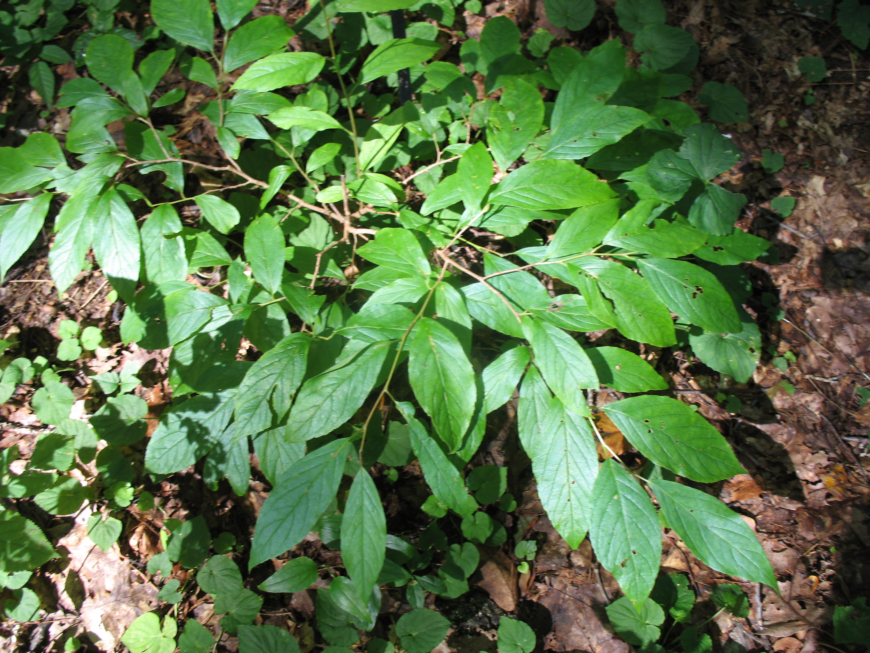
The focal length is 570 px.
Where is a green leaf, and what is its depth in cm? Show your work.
Position in the image: (558, 457)
Opposite edges: (537, 358), (582, 541)
Size in the image = sqrt((582 - 537)^2 + (541 - 358)^2) = 188 px
Actual size ≈ 12.1 cm
Distance from the camera = focal length * actual size / size in the image = 570 * 12.1 / 188 = 36.7 cm
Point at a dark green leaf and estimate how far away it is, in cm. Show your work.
Position in the image: (626, 531)
Opposite edges: (608, 460), (641, 599)
Size in the image = sqrt((641 - 608)^2 + (599 - 460)^2) = 143 px
Actual size ≈ 8.7 cm
Distance from the camera = focal length * actual size / size in the image = 570 * 8.7 / 143 = 34.7 cm
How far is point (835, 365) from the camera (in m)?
0.59
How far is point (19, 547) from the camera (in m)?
0.50
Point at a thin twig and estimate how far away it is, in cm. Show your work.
Position in the image: (481, 281)
Opposite edges: (437, 250), (522, 318)
Size in the image = sqrt((522 - 437)^2 + (318 - 250)^2) = 109 px
Actual size ≈ 7.8 cm
Distance from the camera = focal length * actual size / size in the image = 570 * 7.8 / 109 = 40.8 cm
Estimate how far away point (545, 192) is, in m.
0.40
